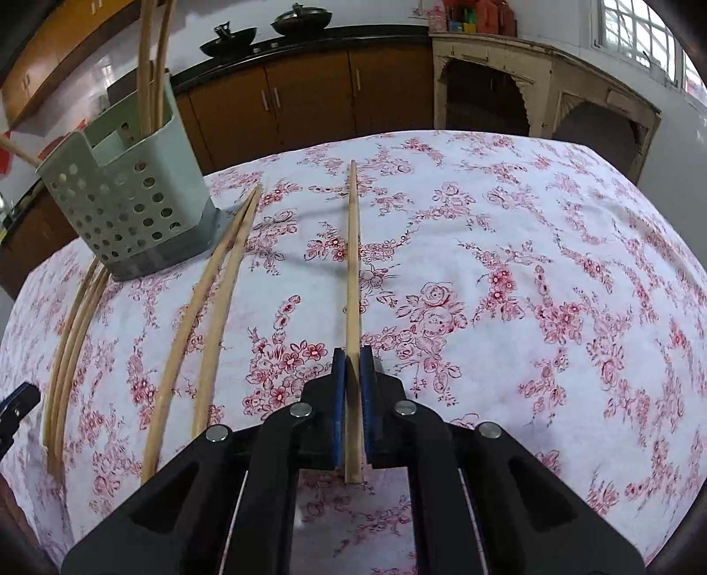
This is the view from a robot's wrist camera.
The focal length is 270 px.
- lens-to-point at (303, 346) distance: 136 mm
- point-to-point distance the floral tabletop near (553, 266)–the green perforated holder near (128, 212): 307 mm
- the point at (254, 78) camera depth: 881 mm
